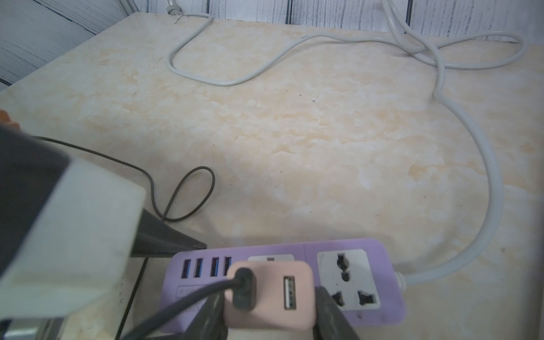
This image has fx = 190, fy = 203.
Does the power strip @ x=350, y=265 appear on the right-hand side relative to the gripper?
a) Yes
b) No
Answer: a) Yes
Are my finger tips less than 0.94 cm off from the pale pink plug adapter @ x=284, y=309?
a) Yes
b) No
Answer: b) No
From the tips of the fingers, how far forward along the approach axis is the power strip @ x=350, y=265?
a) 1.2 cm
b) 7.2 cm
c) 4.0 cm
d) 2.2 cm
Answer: d) 2.2 cm
